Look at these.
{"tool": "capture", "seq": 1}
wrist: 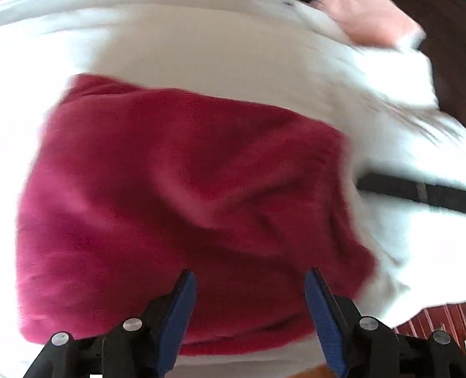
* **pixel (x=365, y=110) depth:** 448 millimeters.
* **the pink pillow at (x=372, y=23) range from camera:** 919 millimeters.
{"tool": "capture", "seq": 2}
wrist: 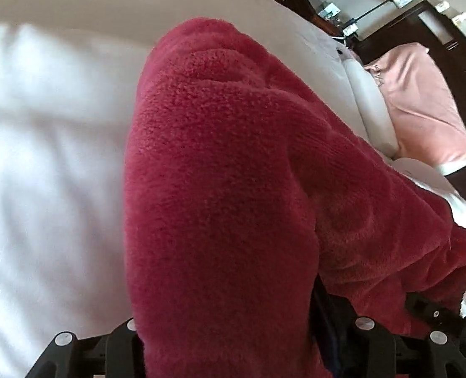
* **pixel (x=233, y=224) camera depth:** 65 millimeters.
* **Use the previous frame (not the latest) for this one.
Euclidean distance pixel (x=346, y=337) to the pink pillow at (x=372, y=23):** 1347 millimeters.
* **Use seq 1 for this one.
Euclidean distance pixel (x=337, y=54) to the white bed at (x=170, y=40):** 437 millimeters.
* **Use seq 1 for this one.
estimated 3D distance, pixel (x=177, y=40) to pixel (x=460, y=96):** 975 millimeters.
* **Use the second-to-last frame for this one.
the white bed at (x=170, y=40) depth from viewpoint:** 418 millimeters.
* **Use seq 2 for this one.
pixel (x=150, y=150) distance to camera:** 71 millimeters.
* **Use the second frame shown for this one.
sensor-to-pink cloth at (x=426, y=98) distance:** 843 millimeters.
